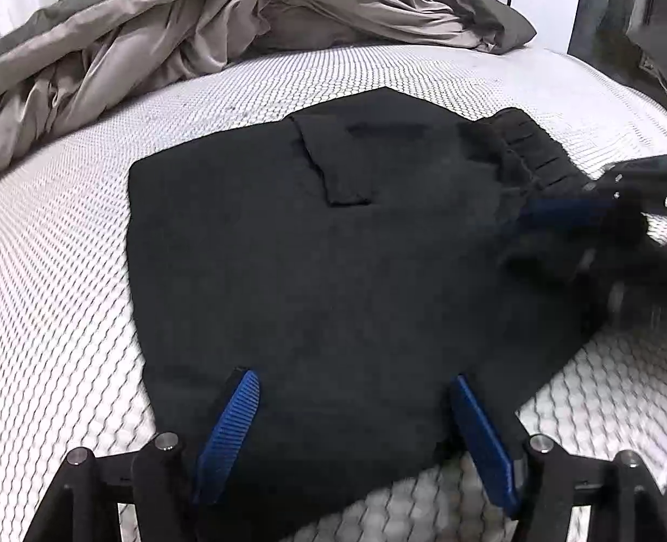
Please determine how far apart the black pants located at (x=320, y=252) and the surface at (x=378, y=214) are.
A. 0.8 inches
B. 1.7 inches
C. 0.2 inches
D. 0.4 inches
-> B. 1.7 inches
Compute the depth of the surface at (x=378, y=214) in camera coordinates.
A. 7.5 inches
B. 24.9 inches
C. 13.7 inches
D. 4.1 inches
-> A. 7.5 inches
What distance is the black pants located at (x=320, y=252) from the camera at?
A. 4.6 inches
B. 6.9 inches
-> B. 6.9 inches
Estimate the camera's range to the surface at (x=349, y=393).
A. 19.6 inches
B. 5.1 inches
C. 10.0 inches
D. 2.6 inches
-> B. 5.1 inches
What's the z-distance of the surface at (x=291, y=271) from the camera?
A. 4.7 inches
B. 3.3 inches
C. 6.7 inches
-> C. 6.7 inches
